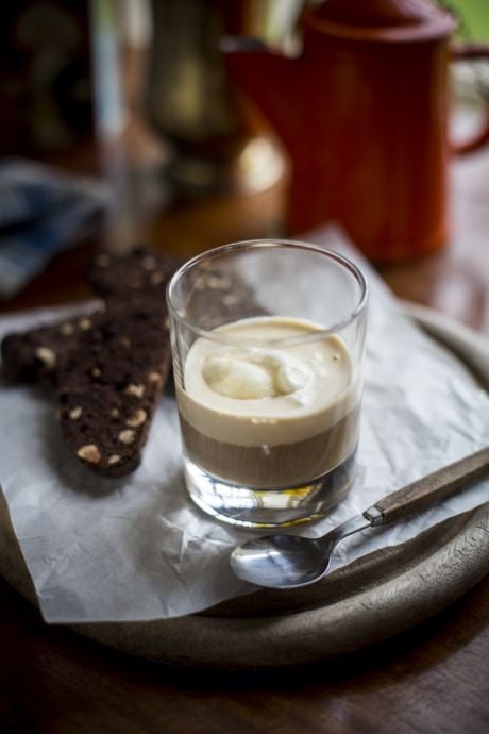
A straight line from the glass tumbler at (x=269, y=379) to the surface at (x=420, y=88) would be 21.6 centimeters long.
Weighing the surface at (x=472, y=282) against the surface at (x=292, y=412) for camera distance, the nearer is the surface at (x=292, y=412).
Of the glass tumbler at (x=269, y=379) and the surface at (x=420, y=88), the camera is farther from the surface at (x=420, y=88).
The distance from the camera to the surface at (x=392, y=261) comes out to 67.7 centimeters.
